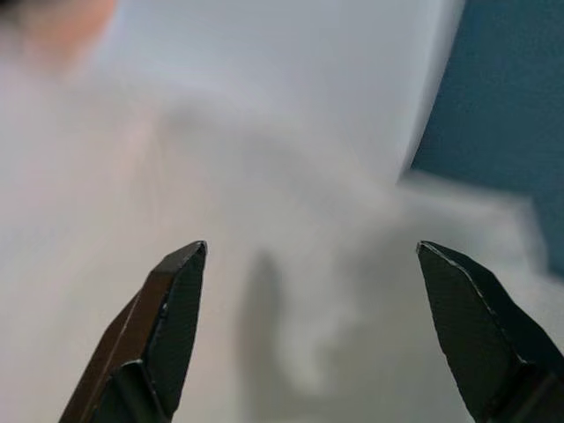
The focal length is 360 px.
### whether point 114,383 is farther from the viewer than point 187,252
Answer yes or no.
No

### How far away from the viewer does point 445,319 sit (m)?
0.094 m

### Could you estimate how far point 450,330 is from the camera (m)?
0.091 m

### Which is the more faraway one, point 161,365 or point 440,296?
Point 440,296

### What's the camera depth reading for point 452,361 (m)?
0.093 m

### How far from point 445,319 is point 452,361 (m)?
0.011 m

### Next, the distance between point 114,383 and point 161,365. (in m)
0.011 m

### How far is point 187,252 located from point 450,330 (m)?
0.072 m

